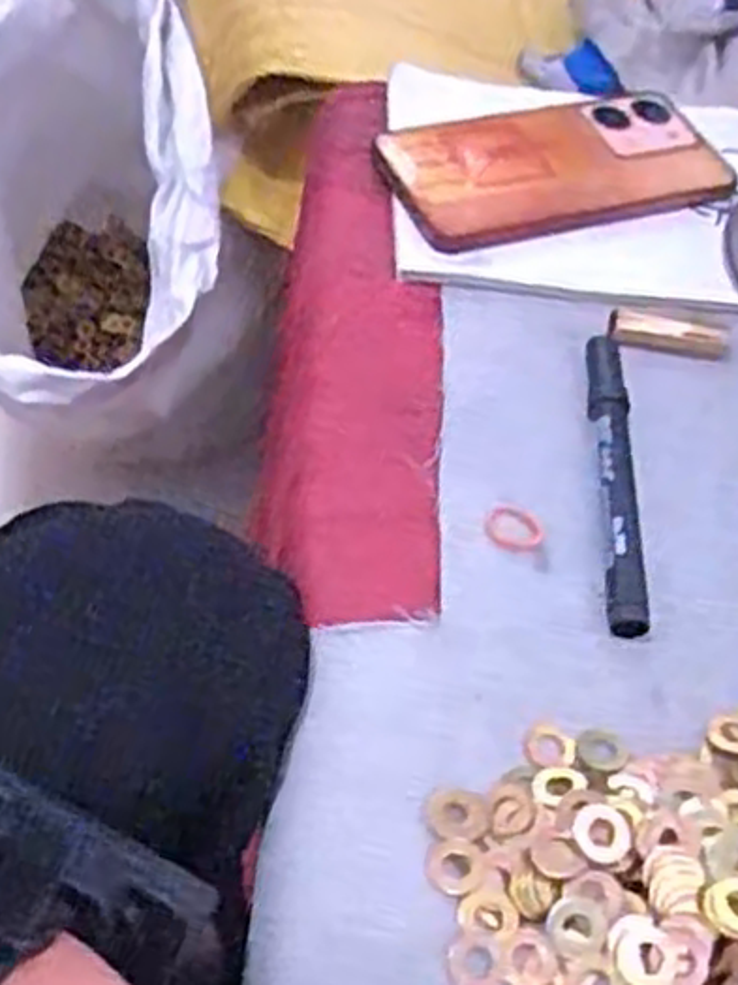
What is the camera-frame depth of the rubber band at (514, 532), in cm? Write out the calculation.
Edges: (484, 531), (544, 531)
Physical size across the line of sight ≈ 2.2 cm
Size in the image = 544 − 484 = 60 px
Focal length ≈ 1200 px
Distance = focal length × physical size ÷ size in the image = 1200 × 2.2 ÷ 60 = 44.0 cm
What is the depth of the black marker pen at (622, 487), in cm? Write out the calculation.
Edges: (603, 334), (630, 638)
Physical size across the line of sight ≈ 11.5 cm
Size in the image = √((630 − 603)² + (638 − 334)²) = 305 px
Distance = focal length × physical size ÷ size in the image = 1200 × 11.5 ÷ 305 = 45.2 cm
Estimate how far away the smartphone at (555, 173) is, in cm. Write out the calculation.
Edges: (395, 196), (713, 146)
Physical size across the line of sight ≈ 14.9 cm
Size in the image = √((713 − 395)² + (196 − 146)²) = 322 px
Distance = focal length × physical size ÷ size in the image = 1200 × 14.9 ÷ 322 = 55.5 cm
